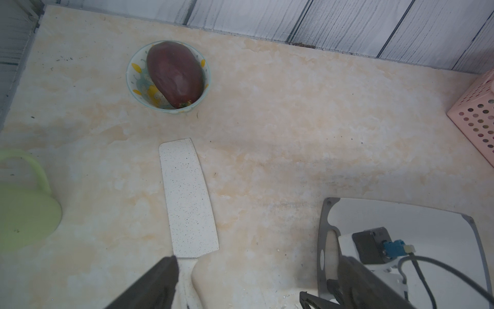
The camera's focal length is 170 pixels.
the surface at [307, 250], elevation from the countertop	0.0 centimetres
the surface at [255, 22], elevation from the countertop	1.7 centimetres
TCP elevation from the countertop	18.5 centimetres
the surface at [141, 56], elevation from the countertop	4.6 centimetres
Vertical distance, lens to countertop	28.8 centimetres
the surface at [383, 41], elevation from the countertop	2.7 centimetres
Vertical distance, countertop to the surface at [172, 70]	7.1 centimetres
